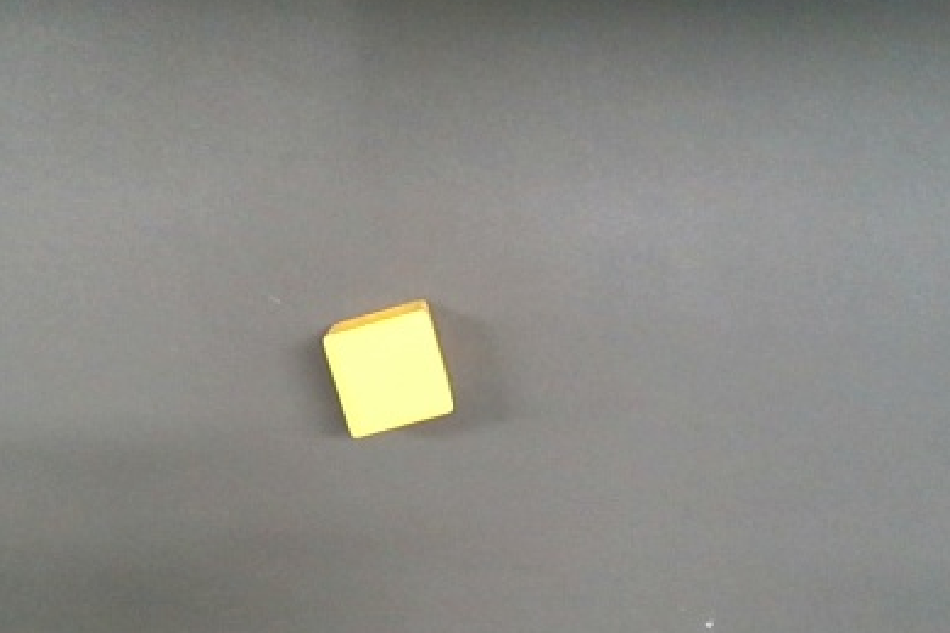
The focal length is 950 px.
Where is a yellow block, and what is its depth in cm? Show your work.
Location: (388, 363)
Edges: (372, 315), (403, 425)
Apparent span = √((403 - 372)² + (425 - 315)²) = 114 px
Actual span ≈ 5.3 cm
Depth = focal length × actual span / apparent span = 950 × 5.3 / 114 = 44.2 cm
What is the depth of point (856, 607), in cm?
50.4
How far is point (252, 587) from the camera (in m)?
0.509
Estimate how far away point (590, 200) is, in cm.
46.3
